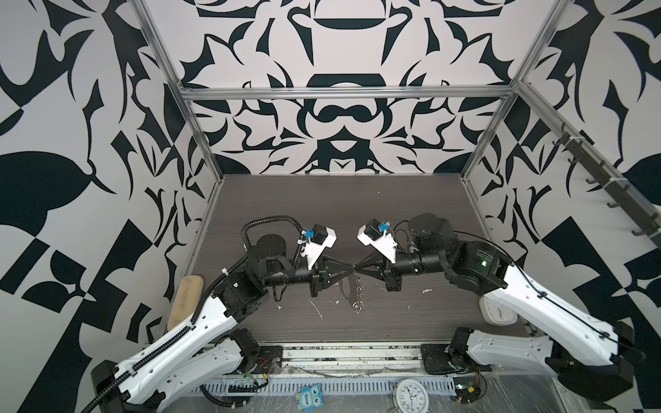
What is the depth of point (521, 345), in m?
0.536
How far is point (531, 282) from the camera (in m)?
0.430
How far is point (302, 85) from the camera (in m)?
0.949
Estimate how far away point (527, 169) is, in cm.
89.0
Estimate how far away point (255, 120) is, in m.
1.058
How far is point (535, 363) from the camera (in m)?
0.498
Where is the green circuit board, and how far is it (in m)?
(468, 389), 0.710 m
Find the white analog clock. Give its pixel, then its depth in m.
(410, 395), 0.667 m
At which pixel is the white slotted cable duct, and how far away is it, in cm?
(330, 386), 71.4 cm
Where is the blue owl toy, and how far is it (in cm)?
(310, 398), 67.9 cm
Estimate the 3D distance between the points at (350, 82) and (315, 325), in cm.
84.2
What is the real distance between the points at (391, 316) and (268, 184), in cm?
77.8
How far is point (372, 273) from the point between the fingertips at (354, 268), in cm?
4.3
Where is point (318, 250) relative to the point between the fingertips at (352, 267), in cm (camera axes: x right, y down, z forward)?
-7.4, -5.2, -6.4
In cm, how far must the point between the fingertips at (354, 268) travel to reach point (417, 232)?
19.4
